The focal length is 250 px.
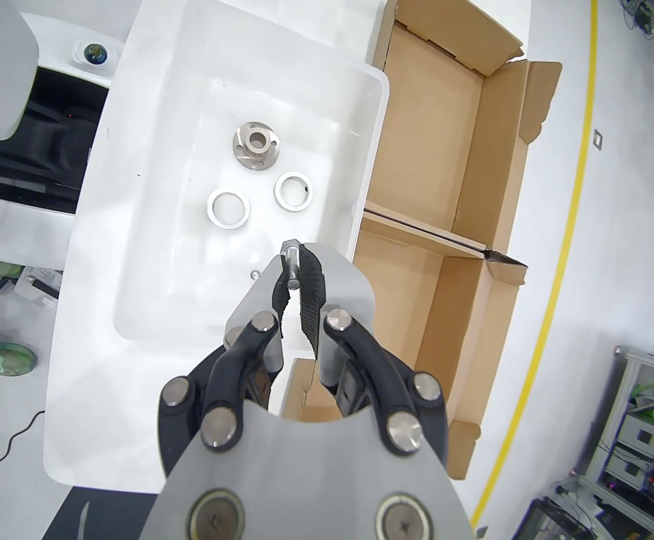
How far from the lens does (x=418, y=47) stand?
34.9 cm

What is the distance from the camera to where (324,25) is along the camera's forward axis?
1.028 ft

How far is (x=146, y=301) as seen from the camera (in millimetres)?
267

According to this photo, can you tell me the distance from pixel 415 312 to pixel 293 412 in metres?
0.234

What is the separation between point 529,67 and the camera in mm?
353

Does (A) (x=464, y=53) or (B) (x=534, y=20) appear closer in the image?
(A) (x=464, y=53)

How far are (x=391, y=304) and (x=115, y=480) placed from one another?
436 mm

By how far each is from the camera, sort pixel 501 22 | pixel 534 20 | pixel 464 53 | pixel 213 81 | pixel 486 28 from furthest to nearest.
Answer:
pixel 534 20 → pixel 501 22 → pixel 464 53 → pixel 486 28 → pixel 213 81

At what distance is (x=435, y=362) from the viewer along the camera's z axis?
372 mm

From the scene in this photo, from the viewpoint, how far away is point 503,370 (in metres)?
1.441

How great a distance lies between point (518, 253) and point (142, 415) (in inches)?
70.76

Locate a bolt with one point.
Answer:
(292,263)

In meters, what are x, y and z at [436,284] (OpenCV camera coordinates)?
(0.198, 0.037, 0.400)

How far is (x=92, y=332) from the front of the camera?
273 mm

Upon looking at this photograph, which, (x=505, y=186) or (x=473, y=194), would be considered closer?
(x=505, y=186)

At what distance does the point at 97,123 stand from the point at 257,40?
55.0cm

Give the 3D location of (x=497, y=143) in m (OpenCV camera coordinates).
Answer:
(0.283, -0.182, 0.362)

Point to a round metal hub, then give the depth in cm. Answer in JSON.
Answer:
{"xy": [257, 143], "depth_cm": 29.2}

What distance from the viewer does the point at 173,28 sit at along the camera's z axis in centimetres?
26.8
